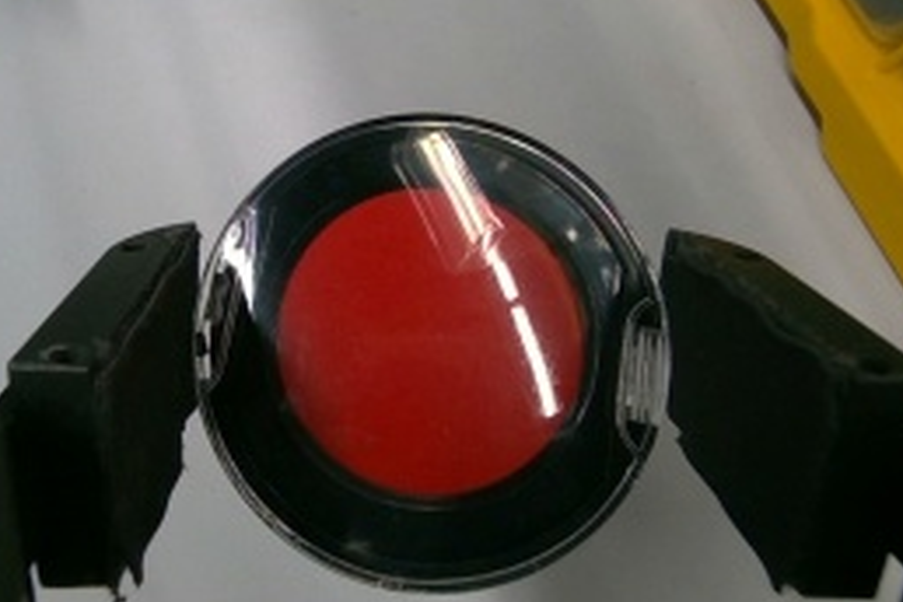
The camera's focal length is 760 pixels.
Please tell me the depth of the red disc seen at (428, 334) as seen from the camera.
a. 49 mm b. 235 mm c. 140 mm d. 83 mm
d.
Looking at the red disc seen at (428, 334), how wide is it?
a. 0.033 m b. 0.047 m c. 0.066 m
a.
